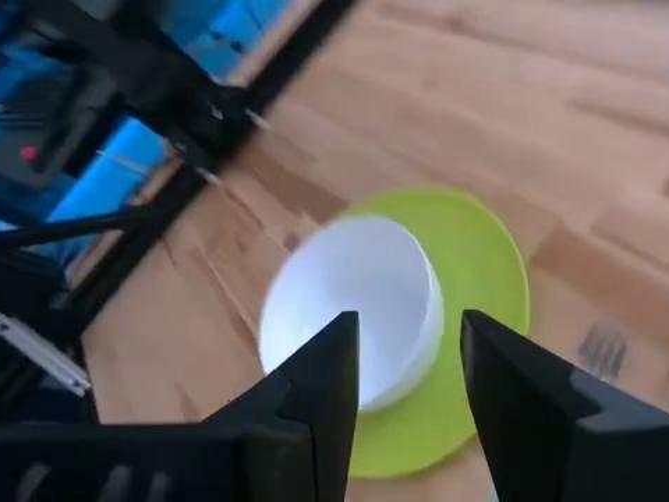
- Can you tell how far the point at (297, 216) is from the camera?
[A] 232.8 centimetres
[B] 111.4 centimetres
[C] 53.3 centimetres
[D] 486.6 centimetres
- [C] 53.3 centimetres
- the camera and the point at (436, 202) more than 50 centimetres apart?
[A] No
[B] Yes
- [A] No
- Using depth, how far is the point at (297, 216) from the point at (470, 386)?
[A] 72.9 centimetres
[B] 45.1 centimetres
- [B] 45.1 centimetres
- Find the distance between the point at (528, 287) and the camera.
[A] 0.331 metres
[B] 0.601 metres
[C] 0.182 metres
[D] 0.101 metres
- [A] 0.331 metres
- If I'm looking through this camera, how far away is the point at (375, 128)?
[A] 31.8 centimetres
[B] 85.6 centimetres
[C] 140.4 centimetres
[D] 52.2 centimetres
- [D] 52.2 centimetres
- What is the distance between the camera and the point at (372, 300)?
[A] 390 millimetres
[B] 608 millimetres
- [A] 390 millimetres
